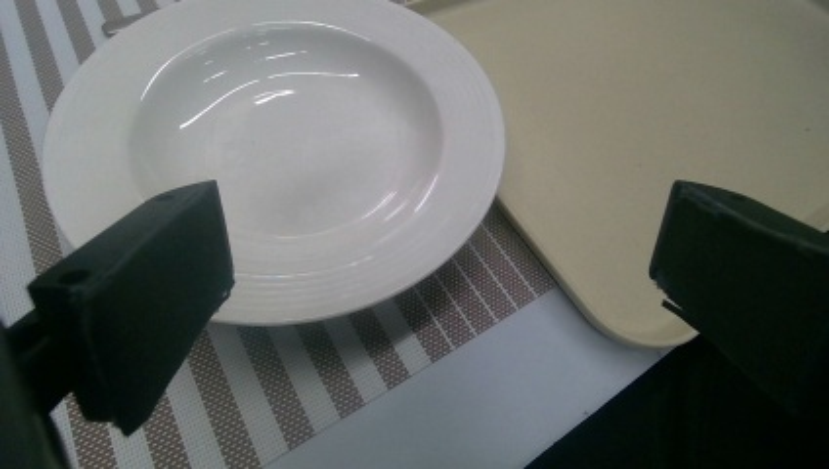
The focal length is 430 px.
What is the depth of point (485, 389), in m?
0.187
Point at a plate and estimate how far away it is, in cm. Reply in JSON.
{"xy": [272, 155], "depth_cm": 22.7}
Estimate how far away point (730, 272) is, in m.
0.071
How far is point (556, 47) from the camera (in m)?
0.298
